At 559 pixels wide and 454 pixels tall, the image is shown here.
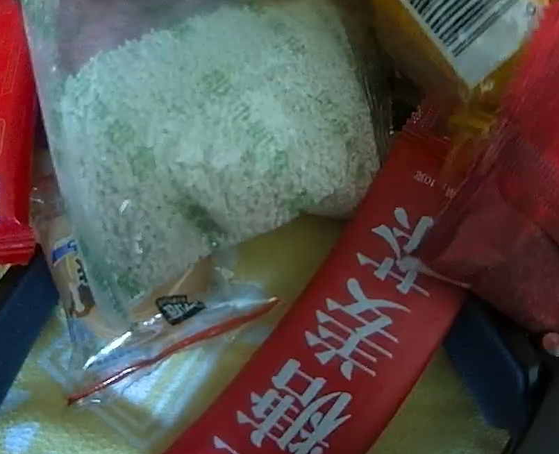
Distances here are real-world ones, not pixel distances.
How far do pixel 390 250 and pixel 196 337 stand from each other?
4.4 cm

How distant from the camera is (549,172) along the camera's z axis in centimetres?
6.3

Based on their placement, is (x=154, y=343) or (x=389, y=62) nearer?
(x=154, y=343)

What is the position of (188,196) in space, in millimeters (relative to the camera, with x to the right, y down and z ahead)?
(-18, -6, 81)

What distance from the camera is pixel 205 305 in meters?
0.091

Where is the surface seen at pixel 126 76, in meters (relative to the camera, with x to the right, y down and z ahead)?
(-0.031, -0.030, 0.079)

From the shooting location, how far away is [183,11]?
0.088m

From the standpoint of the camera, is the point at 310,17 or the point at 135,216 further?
the point at 310,17

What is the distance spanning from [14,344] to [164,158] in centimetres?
5.2

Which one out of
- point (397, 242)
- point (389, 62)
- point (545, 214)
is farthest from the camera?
point (389, 62)

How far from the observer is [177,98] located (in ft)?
0.268

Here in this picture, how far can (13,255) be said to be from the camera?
84mm

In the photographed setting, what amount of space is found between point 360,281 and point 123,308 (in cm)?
4.7

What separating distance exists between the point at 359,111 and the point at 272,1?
0.119ft

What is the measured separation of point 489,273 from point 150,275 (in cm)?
6.6

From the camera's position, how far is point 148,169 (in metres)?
0.078

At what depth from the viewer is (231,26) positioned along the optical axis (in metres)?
0.091

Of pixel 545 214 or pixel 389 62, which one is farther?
pixel 389 62

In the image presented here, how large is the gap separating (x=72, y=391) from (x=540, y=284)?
9.7cm

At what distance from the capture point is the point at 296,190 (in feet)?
0.290

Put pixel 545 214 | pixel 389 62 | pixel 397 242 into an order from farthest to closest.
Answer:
pixel 389 62
pixel 397 242
pixel 545 214

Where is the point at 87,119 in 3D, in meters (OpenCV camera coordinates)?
(-0.037, -0.020, 0.075)

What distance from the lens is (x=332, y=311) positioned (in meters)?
0.080
